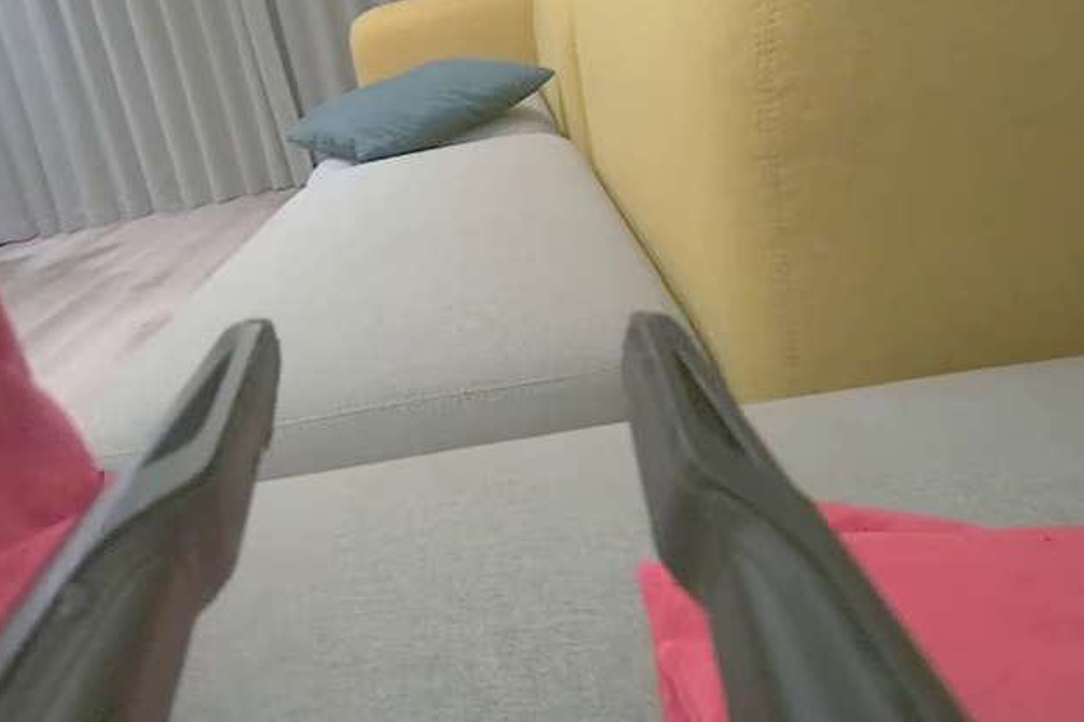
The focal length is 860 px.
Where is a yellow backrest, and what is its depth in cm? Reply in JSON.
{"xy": [883, 56], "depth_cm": 50.6}
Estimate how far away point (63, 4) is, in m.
3.81
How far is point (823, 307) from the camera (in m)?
0.56
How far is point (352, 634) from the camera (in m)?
0.34
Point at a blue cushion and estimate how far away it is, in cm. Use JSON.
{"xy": [418, 108], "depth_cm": 177.0}
